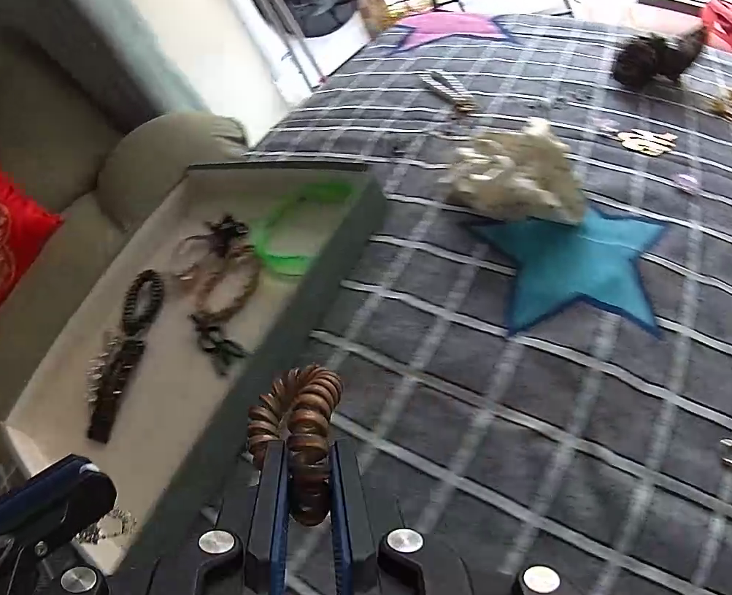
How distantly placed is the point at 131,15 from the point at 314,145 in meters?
0.736

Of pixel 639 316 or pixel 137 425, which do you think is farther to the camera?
pixel 137 425

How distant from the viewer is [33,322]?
0.578 metres

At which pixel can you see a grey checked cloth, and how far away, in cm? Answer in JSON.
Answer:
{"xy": [571, 428], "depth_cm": 18.2}

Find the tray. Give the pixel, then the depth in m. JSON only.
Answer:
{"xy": [63, 398], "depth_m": 0.296}

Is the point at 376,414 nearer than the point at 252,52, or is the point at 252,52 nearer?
the point at 376,414

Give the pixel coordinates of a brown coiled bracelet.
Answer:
[299,420]

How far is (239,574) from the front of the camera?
2.65 inches

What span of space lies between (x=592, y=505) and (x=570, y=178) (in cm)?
16.8

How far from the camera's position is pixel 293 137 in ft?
1.376

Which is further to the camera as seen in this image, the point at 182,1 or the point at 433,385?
the point at 182,1

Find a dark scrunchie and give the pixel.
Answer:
(655, 57)

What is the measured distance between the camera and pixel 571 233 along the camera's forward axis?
247mm

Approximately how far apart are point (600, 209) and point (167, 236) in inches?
13.60

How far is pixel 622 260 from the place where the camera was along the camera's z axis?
22.5 centimetres

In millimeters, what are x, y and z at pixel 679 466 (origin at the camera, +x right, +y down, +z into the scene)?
(143, 68, 153)

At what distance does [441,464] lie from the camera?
0.192m

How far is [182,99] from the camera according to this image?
0.911m

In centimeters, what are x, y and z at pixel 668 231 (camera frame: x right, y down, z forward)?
(18.5, -4.5, 22.6)

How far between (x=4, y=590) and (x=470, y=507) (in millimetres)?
180

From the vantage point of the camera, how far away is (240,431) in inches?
8.70
